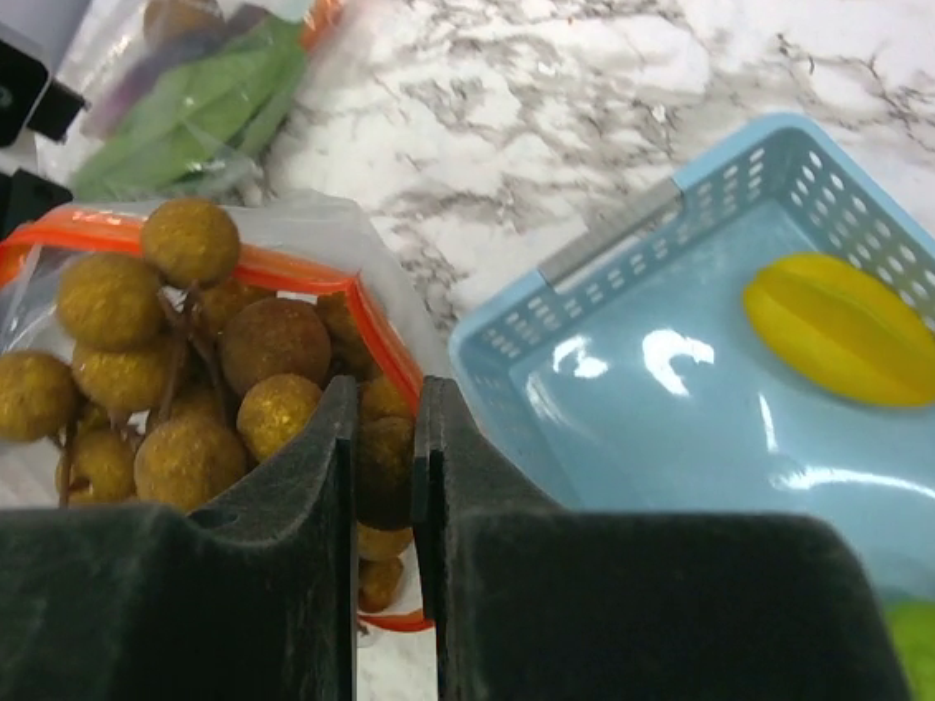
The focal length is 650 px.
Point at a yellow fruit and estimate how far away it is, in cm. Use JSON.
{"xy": [828, 319], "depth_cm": 31.4}
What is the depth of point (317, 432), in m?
0.106
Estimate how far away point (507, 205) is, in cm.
44.1
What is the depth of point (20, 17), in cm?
64.6
